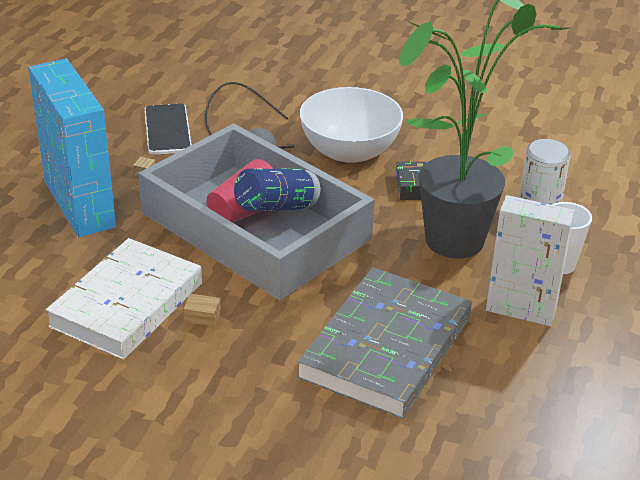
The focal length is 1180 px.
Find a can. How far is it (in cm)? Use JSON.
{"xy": [545, 171], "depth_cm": 176.5}
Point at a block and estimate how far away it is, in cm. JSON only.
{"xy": [202, 309], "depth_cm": 162.0}
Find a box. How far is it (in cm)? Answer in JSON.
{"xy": [529, 259], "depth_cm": 159.0}
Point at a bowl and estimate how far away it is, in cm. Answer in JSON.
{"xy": [351, 123], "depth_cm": 202.5}
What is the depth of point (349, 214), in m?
1.72
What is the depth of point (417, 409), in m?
1.51
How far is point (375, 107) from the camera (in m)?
2.01
